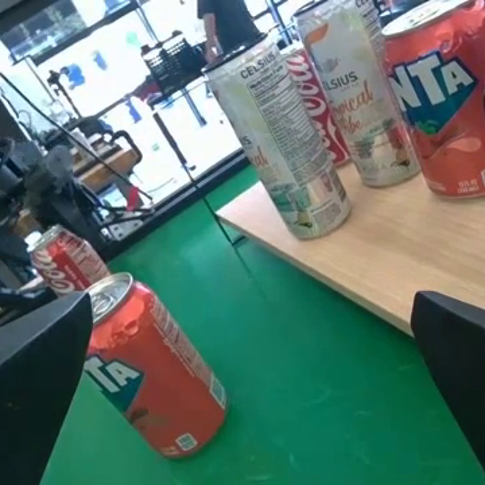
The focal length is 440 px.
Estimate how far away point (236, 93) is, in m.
0.301
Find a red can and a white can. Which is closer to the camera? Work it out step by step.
Red can: pixel (147, 369), depth ~ 26.2 cm
White can: pixel (248, 78), depth ~ 29.2 cm
Comparison: 26.2 < 29.2
Answer: red can
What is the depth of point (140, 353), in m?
0.257
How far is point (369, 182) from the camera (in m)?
0.378
